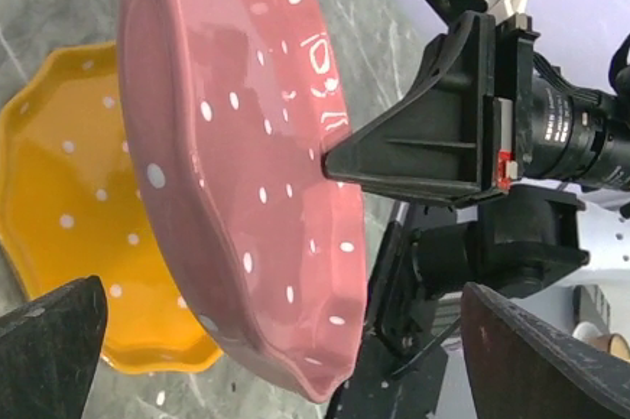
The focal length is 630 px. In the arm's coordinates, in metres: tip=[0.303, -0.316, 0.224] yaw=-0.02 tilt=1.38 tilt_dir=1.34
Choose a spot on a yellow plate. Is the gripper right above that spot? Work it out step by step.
Yellow plate: pixel (71, 226)
Going straight down, the gripper lands at: (228, 308)
Error right in the picture ≈ 0.037 m (measured parallel to the ground, though from here the point appears left of the landing spot)
Error up in the picture ≈ 0.083 m
Picture right, in the arm's axes = (cos(yaw), sin(yaw)) = (cos(-0.02), sin(-0.02)) = (1.000, -0.020)
Picture up, in the arm's axes = (-sin(yaw), cos(yaw)) = (0.020, 1.000)
Move = error right × picture right + error up × picture up = 0.037 × (1.000, -0.020) + 0.083 × (0.020, 1.000) = (0.039, 0.082) m
New position = tip + move = (0.303, -0.316) + (0.039, 0.082) = (0.342, -0.234) m
Length of the move = √(0.039² + 0.082²) = 0.091 m
Lined up (within 0.02 m)? 0.091 ≥ 0.02, so no
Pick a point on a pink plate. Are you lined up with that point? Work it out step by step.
Pink plate: pixel (229, 70)
Going straight down, the gripper lands at: (228, 308)
Error right in the picture ≈ 0.011 m
Error up in the picture ≈ 0.091 m
Picture right, in the arm's axes = (cos(yaw), sin(yaw)) = (cos(-0.02), sin(-0.02)) = (1.000, -0.020)
Picture up, in the arm's axes = (-sin(yaw), cos(yaw)) = (0.020, 1.000)
Move = error right × picture right + error up × picture up = 0.011 × (1.000, -0.020) + 0.091 × (0.020, 1.000) = (0.013, 0.091) m
New position = tip + move = (0.303, -0.316) + (0.013, 0.091) = (0.316, -0.225) m
Length of the move = √(0.013² + 0.091²) = 0.092 m
Lined up (within 0.02 m)? 0.092 ≥ 0.02, so no
